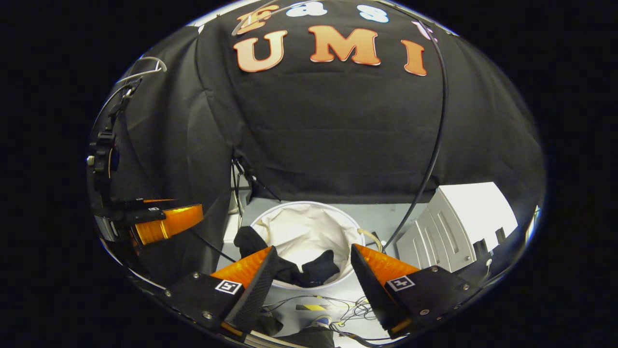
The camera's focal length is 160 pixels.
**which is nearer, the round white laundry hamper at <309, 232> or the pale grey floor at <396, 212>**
The round white laundry hamper.

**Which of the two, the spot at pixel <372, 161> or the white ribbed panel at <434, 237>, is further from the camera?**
The spot at pixel <372, 161>.

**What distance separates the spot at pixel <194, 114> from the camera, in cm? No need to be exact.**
66 cm.

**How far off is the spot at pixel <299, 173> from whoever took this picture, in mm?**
1088 mm.

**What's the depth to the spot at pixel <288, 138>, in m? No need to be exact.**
0.91 m.

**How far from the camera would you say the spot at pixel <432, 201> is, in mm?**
526 mm.

